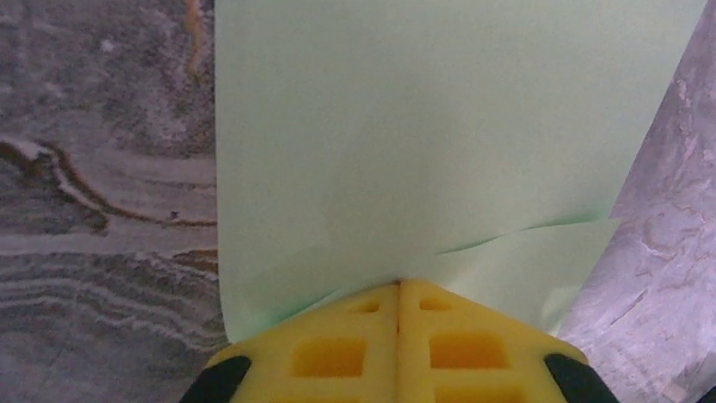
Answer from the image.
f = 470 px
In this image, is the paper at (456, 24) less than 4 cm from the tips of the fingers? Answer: no
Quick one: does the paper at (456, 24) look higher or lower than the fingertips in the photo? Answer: higher
